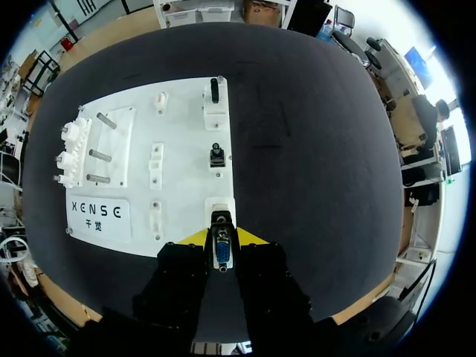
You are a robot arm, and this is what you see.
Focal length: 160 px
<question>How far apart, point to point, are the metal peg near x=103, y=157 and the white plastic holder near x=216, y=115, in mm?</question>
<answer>about 156 millimeters</answer>
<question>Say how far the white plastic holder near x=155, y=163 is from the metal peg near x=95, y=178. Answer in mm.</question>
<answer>about 83 millimeters</answer>
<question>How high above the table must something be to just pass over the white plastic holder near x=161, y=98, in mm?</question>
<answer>about 22 millimeters</answer>
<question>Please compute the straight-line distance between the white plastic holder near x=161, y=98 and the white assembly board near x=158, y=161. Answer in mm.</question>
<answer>about 87 millimeters</answer>
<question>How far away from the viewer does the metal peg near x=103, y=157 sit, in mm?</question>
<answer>about 156 millimeters</answer>
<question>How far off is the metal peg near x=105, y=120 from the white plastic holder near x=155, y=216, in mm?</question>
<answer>about 146 millimeters</answer>
